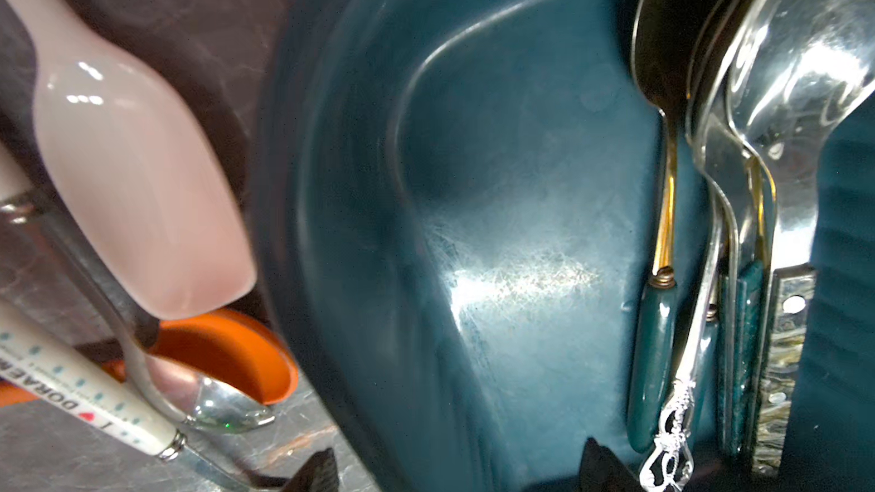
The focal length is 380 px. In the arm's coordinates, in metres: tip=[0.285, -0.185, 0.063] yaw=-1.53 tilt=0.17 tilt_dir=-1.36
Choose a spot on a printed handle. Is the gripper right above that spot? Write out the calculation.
Printed handle: at (46, 380)
Going straight down, the gripper lands at: (440, 349)
Offset right in the picture: about -0.105 m
Offset up in the picture: about 0.017 m (as if seen from straight overhead; perspective puts the point's pixel below the landing spot)
Picture right, in the arm's axes = (cos(yaw), sin(yaw)) = (cos(-1.53), sin(-1.53)) = (0.041, -0.999)
Picture up, in the arm's axes = (-sin(yaw), cos(yaw)) = (0.999, 0.041)
Move = offset right * picture right + offset up * picture up = -0.105 * (0.041, -0.999) + 0.017 * (0.999, 0.041) = (0.013, 0.106) m
New position = tip + move = (0.285, -0.185) + (0.013, 0.106) = (0.298, -0.079) m
Length of the move = sqrt(0.013^2 + 0.106^2) = 0.107 m
Lined up (within 0.02 m)? 0.107 >= 0.02, so no
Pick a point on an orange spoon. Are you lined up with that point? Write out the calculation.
Orange spoon: at (232, 351)
Going straight down, the gripper lands at: (440, 349)
Offset right in the picture: about -0.063 m
Offset up in the picture: about 0.014 m
Picture right, in the arm's axes = (cos(yaw), sin(yaw)) = (cos(-1.53), sin(-1.53)) = (0.041, -0.999)
Picture up, in the arm's axes = (-sin(yaw), cos(yaw)) = (0.999, 0.041)
Move = offset right * picture right + offset up * picture up = -0.063 * (0.041, -0.999) + 0.014 * (0.999, 0.041) = (0.011, 0.064) m
New position = tip + move = (0.285, -0.185) + (0.011, 0.064) = (0.296, -0.121) m
Length of the move = sqrt(0.011^2 + 0.064^2) = 0.065 m
Lined up (within 0.02 m)? 0.065 >= 0.02, so no
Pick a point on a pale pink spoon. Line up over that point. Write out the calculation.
Pale pink spoon: at (132, 155)
Going straight down, the gripper lands at: (440, 349)
Offset right in the picture: about -0.072 m
Offset up in the picture: about 0.069 m
Picture right, in the arm's axes = (cos(yaw), sin(yaw)) = (cos(-1.53), sin(-1.53)) = (0.041, -0.999)
Picture up, in the arm's axes = (-sin(yaw), cos(yaw)) = (0.999, 0.041)
Move = offset right * picture right + offset up * picture up = -0.072 * (0.041, -0.999) + 0.069 * (0.999, 0.041) = (0.066, 0.075) m
New position = tip + move = (0.285, -0.185) + (0.066, 0.075) = (0.351, -0.110) m
Length of the move = sqrt(0.066^2 + 0.075^2) = 0.100 m
Lined up before moving (within 0.02 m)? 0.100 >= 0.02, so no
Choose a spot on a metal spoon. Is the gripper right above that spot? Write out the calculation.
Metal spoon: at (226, 415)
Going straight down, the gripper lands at: (440, 349)
Offset right in the picture: about -0.073 m
Offset up in the picture: about -0.012 m
Picture right, in the arm's axes = (cos(yaw), sin(yaw)) = (cos(-1.53), sin(-1.53)) = (0.041, -0.999)
Picture up, in the arm's axes = (-sin(yaw), cos(yaw)) = (0.999, 0.041)
Move = offset right * picture right + offset up * picture up = -0.073 * (0.041, -0.999) + (-0.012) * (0.999, 0.041) = (-0.015, 0.072) m
New position = tip + move = (0.285, -0.185) + (-0.015, 0.072) = (0.270, -0.113) m
Length of the move = sqrt((-0.015)^2 + 0.072^2) = 0.074 m
Lined up (within 0.02 m)? 0.074 >= 0.02, so no
